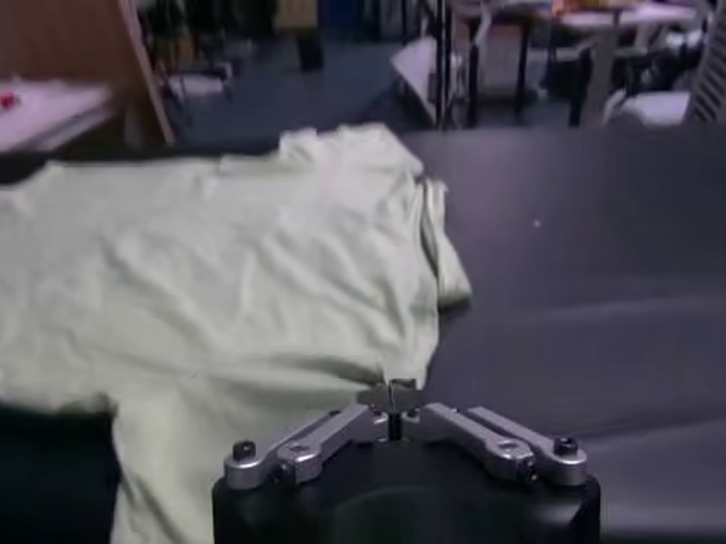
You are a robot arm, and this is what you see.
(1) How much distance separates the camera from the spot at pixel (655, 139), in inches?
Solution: It's 24.2in away.
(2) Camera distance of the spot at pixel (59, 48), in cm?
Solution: 146.7cm, roughly.
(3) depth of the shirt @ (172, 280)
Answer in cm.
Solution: 42.0cm or so.
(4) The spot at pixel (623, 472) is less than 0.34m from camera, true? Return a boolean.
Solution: true
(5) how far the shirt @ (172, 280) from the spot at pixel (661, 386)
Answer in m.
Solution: They're about 0.376m apart.
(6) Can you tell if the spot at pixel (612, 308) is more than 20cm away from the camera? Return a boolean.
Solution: true
